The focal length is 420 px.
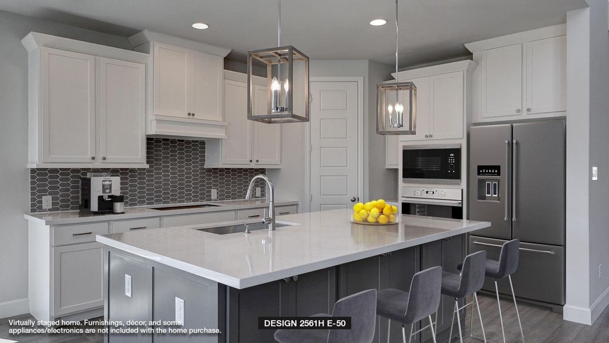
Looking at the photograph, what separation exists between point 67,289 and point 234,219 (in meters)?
1.74

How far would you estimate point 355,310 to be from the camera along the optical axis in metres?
1.65

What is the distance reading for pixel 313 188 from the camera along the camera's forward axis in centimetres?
529

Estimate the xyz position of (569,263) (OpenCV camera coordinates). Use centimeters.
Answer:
(232, 81, 370)

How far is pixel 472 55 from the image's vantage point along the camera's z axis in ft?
16.4

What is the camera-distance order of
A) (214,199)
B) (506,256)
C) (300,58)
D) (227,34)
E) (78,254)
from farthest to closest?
1. (214,199)
2. (227,34)
3. (78,254)
4. (506,256)
5. (300,58)

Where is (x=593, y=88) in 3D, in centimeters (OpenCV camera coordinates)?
(251, -72, 367)

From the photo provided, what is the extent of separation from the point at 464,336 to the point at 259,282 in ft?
7.80

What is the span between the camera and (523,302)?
159 inches

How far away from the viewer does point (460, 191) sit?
4516mm

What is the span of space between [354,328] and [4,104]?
12.0 ft

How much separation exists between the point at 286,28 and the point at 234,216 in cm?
205

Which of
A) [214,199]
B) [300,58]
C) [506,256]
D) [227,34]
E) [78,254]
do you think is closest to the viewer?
[300,58]

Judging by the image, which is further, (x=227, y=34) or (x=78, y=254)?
(x=227, y=34)

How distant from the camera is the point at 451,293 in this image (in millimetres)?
2514

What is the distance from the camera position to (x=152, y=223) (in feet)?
12.9

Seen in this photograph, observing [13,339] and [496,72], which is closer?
[13,339]

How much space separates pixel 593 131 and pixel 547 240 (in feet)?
3.44

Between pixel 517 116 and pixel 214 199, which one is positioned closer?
pixel 517 116

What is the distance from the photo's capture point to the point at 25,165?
3768mm

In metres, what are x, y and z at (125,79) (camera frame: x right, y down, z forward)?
(-1.71, -0.88, 4.02)

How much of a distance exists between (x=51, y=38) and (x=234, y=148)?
2104 mm

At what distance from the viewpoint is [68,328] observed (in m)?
3.43
